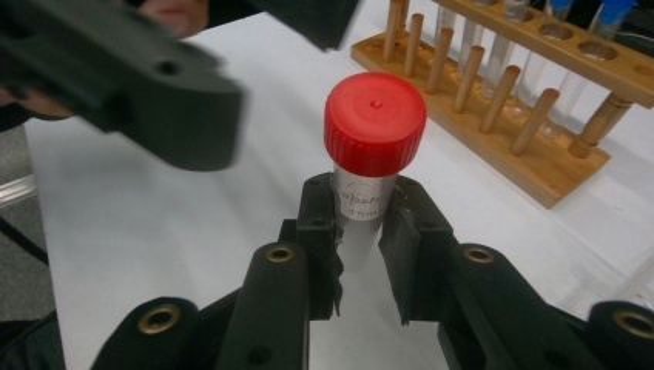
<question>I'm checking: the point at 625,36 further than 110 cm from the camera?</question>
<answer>Yes</answer>
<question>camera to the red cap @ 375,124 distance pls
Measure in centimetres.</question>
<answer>Approximately 5.8 cm</answer>
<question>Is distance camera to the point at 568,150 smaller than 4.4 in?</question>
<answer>No</answer>
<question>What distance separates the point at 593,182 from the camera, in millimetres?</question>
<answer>Approximately 256 mm</answer>
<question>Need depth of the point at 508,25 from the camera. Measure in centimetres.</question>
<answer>Approximately 23.6 cm</answer>
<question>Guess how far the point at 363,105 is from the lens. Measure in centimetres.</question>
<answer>Approximately 6.1 cm</answer>
